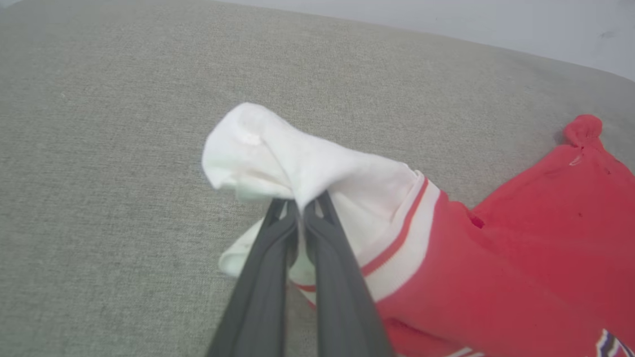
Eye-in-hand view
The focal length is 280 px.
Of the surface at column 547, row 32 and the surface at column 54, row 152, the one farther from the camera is the surface at column 547, row 32.
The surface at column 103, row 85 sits 0.226 m from the camera.
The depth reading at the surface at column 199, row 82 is 0.244 m.
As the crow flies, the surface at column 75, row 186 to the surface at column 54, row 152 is 0.037 m.
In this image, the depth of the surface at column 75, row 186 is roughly 0.171 m.
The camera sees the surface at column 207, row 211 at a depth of 0.178 m.
